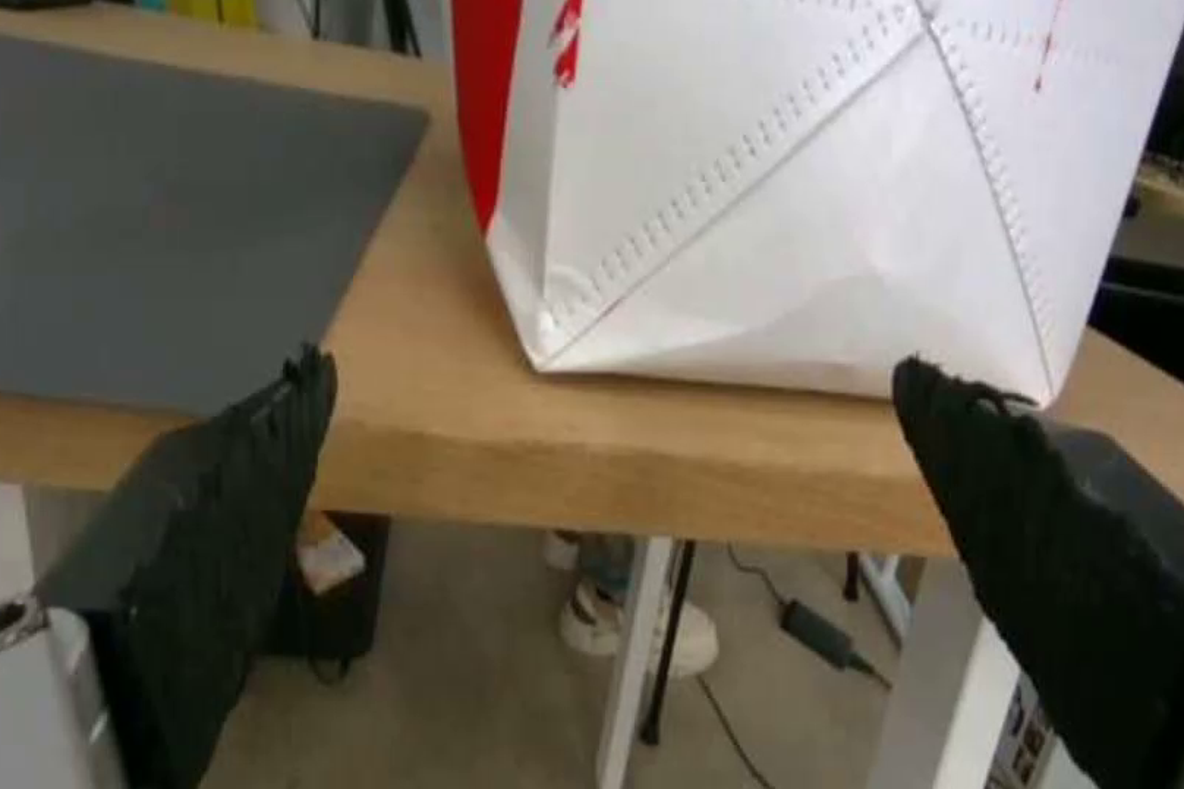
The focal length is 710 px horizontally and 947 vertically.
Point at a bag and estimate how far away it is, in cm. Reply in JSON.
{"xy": [799, 118], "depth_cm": 20.4}
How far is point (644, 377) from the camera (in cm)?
22.7
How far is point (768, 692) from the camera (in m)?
1.30
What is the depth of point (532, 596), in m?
1.38
